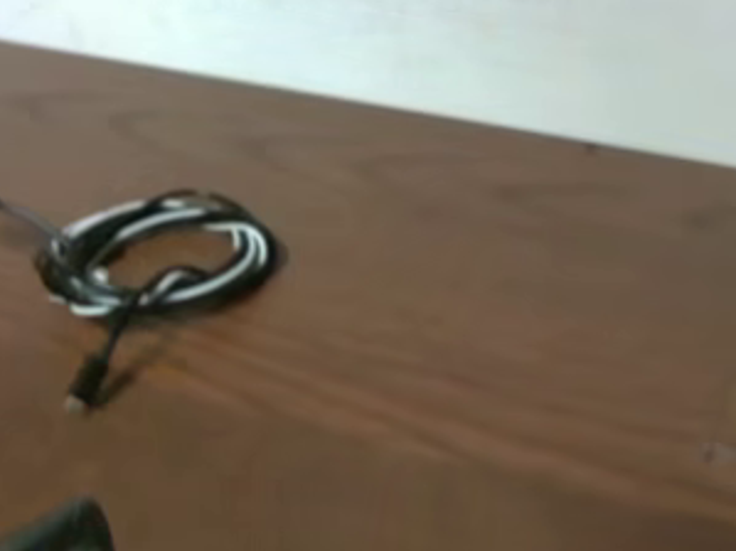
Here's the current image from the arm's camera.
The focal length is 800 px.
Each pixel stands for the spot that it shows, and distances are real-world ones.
Say how far point (368,242) is from point (55,141). approximately 26.1 centimetres
Find the distance between point (449,274) and the camera. approximately 46.7 centimetres
please estimate depth for point (333,298) approximately 45.2 centimetres
camera to point (215,512) distance pls approximately 34.0 centimetres
Distance of point (404,389) from the lens? approximately 39.1 centimetres
Check if point (55,141) is closer to camera than point (200,426). no
the depth at point (368,242)? approximately 49.6 centimetres
